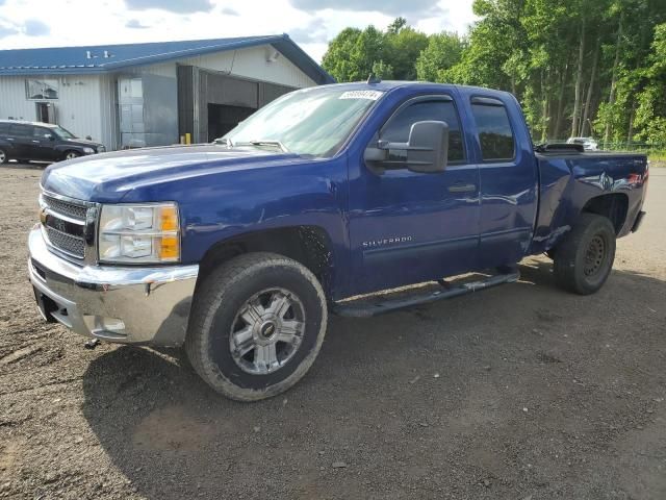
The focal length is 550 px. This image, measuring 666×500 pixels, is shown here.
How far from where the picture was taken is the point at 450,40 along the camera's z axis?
7950 cm

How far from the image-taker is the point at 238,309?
10.2 feet

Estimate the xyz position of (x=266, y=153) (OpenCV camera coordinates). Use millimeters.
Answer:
(-437, -637, 3658)

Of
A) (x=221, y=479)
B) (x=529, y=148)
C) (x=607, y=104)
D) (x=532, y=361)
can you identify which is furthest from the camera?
(x=607, y=104)

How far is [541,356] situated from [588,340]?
0.65 meters

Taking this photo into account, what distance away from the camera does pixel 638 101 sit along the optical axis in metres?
41.8

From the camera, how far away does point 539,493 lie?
2609 millimetres

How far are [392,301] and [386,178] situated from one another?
35.2 inches

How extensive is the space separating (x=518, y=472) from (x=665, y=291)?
4.35 meters

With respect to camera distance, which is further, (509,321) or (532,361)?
(509,321)

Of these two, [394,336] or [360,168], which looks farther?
[394,336]

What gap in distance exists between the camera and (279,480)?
8.67 ft

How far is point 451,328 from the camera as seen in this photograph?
4.70 metres

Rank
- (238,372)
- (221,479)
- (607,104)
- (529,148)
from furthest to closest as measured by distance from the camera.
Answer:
(607,104), (529,148), (238,372), (221,479)

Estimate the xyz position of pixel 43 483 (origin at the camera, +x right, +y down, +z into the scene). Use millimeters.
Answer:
(-1325, 1068, 2527)

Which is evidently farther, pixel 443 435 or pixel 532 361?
pixel 532 361

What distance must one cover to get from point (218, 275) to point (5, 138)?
19412mm

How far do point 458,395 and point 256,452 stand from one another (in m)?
1.39

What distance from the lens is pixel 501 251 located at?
4715 millimetres

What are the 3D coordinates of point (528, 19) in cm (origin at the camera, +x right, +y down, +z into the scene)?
(1683, -1988, 4766)

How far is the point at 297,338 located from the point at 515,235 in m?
2.36

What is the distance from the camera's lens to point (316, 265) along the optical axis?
12.2 ft

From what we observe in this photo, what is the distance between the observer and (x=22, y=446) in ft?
9.16
